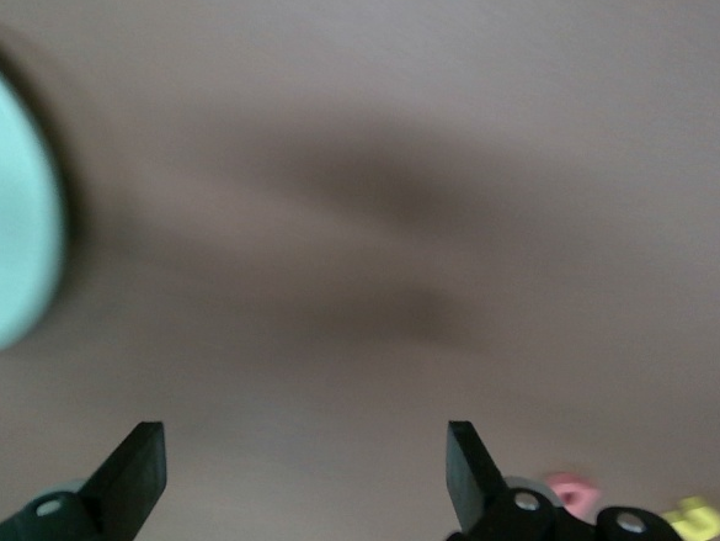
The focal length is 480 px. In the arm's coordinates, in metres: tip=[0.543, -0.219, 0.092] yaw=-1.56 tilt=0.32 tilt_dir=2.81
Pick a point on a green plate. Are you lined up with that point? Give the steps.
Green plate: pixel (1, 199)
Where the gripper would land: (338, 295)
Offset right in the image ≈ -0.177 m
Offset up in the image ≈ 0.054 m
Image right, in the arm's axes = (cos(yaw), sin(yaw)) = (cos(-1.56), sin(-1.56)) = (0.011, -1.000)
Image up, in the arm's axes = (-sin(yaw), cos(yaw)) = (1.000, 0.011)
Move = offset right × image right + offset up × image up = -0.177 × (0.011, -1.000) + 0.054 × (1.000, 0.011) = (0.052, 0.178) m
New position = tip + move = (0.543, -0.219) + (0.052, 0.178) = (0.595, -0.041) m
Length of the move = √(0.052² + 0.178²) = 0.185 m
Lined up (within 0.02 m)? 0.185 ≥ 0.02, so no
